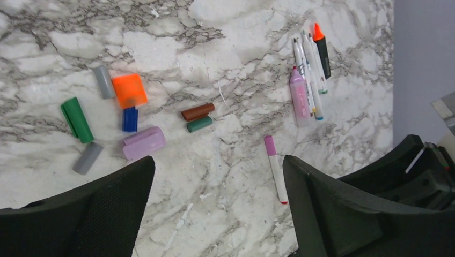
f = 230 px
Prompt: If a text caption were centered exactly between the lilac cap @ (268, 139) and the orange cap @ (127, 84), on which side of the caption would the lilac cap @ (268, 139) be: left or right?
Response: right

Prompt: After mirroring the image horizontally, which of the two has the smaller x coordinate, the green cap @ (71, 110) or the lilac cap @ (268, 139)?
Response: the lilac cap

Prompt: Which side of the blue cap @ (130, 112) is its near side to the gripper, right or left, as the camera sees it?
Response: right

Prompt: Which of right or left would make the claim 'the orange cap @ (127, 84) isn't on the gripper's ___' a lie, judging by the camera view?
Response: left

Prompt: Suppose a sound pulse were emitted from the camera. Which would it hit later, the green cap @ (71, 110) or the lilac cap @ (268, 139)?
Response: the lilac cap

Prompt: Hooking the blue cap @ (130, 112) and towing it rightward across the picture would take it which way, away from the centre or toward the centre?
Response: toward the centre

